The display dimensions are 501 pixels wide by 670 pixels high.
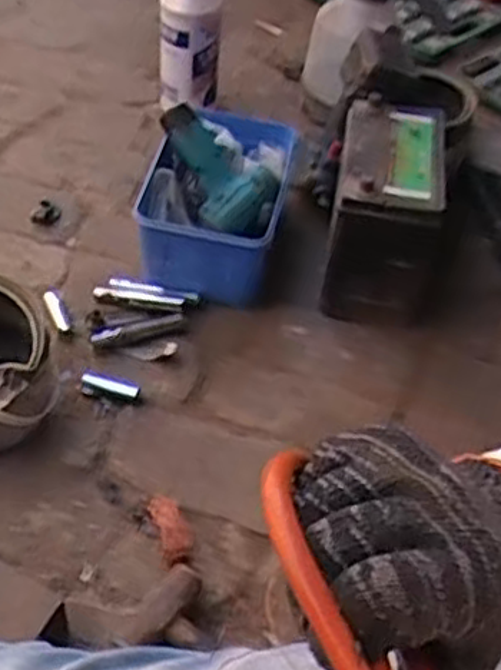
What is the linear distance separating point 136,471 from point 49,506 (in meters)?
0.101

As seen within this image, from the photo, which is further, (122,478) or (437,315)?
(437,315)

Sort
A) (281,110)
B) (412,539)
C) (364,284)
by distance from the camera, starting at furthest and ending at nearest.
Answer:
(281,110)
(364,284)
(412,539)

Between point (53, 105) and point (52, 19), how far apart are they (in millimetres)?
223

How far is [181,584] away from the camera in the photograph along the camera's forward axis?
83.7 centimetres

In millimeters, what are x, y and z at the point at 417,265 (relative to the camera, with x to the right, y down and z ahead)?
(205, -86, 1084)

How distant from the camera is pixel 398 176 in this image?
1.025m

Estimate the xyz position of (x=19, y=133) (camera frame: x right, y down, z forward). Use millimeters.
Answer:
(-337, -293, 1242)

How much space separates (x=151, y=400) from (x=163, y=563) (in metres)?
0.207

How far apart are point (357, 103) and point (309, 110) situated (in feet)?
0.832

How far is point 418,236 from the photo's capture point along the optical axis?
3.544 ft

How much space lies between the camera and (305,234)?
120.5cm

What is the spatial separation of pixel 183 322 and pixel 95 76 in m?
0.466

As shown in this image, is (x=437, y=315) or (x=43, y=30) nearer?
(x=437, y=315)

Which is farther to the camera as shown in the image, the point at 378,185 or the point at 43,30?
the point at 43,30

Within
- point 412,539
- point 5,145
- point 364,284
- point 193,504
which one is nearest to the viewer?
point 412,539

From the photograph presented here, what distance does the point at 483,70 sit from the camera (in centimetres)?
176.7

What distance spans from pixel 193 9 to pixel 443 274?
18.65 inches

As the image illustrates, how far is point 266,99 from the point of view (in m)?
1.383

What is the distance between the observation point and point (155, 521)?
900 millimetres

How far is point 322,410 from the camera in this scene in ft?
3.370

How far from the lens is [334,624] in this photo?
0.262 meters

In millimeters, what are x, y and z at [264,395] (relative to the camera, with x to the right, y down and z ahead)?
(16, 71, 1029)
